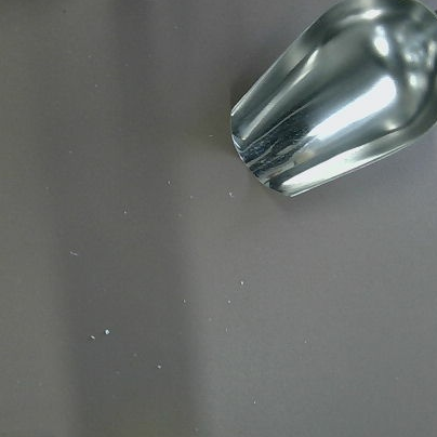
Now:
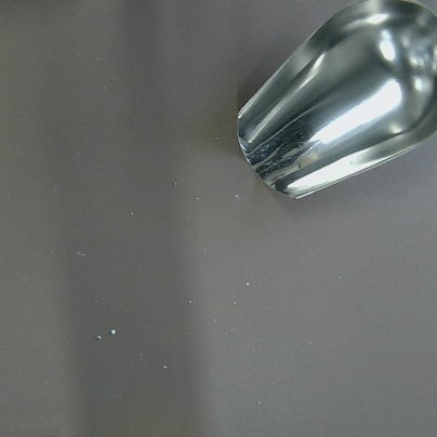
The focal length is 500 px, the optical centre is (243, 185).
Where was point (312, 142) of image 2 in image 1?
[306, 139]
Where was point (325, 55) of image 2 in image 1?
[318, 51]
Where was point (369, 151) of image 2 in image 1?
[363, 149]
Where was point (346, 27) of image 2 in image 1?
[340, 23]
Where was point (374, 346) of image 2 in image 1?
[370, 345]
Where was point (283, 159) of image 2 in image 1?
[278, 157]
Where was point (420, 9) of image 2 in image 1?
[414, 4]
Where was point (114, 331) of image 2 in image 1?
[107, 331]
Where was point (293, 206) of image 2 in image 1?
[288, 204]
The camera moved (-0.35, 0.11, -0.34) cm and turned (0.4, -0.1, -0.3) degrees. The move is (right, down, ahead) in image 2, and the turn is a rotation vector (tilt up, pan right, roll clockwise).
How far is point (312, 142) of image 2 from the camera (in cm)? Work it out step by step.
Same point in image 1: (306, 139)
Lens distortion: small
With the camera's turn undone = (306, 139) rotated by (-0.4, 0.1, 0.3) degrees = (307, 143)
Shift in x = 307 - 312 = -5 px, too small to triangulate
Depth ≈ 32.6 cm
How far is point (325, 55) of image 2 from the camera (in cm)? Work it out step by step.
Same point in image 1: (318, 51)
Lens distortion: small
With the camera's turn undone = (318, 51) rotated by (-0.4, 0.1, 0.3) degrees = (319, 55)
Shift in x = 319 - 325 = -6 px, too small to triangulate
Depth ≈ 31.8 cm
